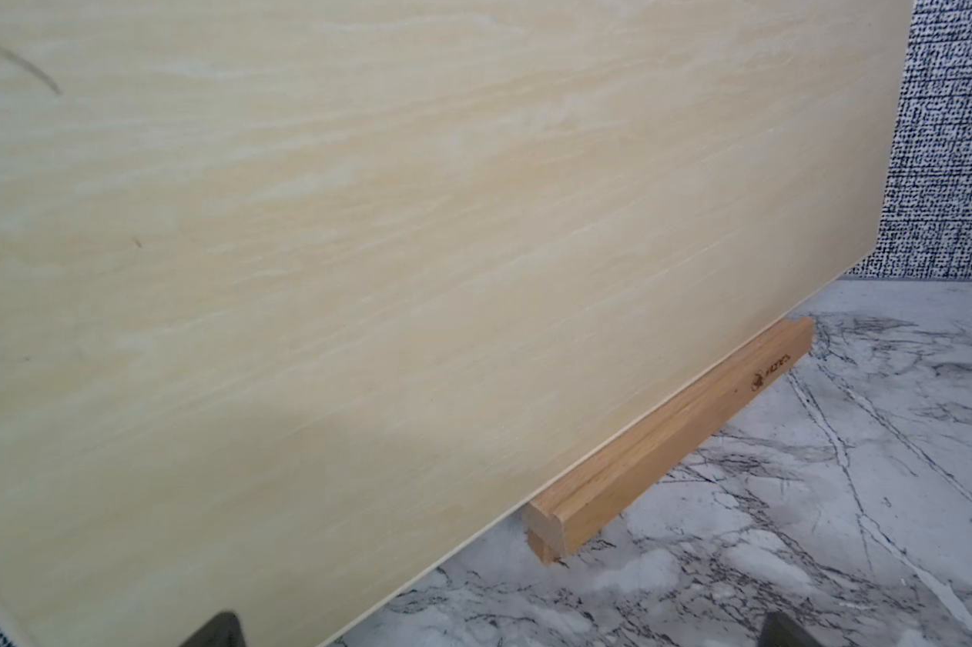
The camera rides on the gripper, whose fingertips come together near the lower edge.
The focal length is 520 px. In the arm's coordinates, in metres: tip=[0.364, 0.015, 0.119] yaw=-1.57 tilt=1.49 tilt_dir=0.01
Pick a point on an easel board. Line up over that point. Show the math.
Easel board: pixel (293, 194)
Going straight down, the gripper lands: below the picture
Gap right in the picture: about -0.040 m
Gap up in the picture: about 0.063 m
Picture right, in the arm's axes = (cos(yaw), sin(yaw)) = (cos(-1.57), sin(-1.57)) = (0.001, -1.000)
Picture up, in the arm's axes = (-sin(yaw), cos(yaw)) = (1.000, 0.001)
Move = gap right * picture right + gap up * picture up = -0.040 * (0.001, -1.000) + 0.063 * (1.000, 0.001) = (0.063, 0.040) m
New position = tip + move = (0.364, 0.015) + (0.063, 0.040) = (0.427, 0.055) m
Length of the move = sqrt(0.063^2 + 0.040^2) = 0.075 m
Lined up before the move (within 0.02 m)? 0.075 >= 0.02, so no
